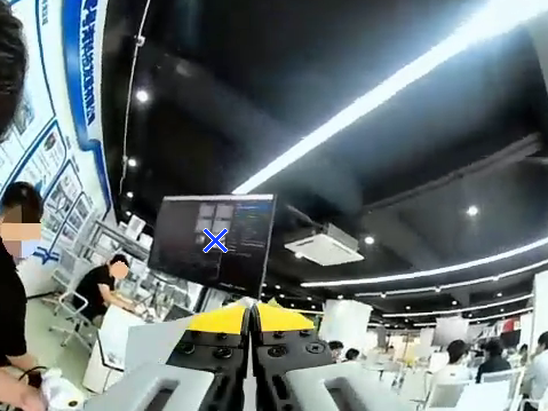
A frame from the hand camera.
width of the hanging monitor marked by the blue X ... 34.8 cm
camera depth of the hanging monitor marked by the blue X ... 88.2 cm
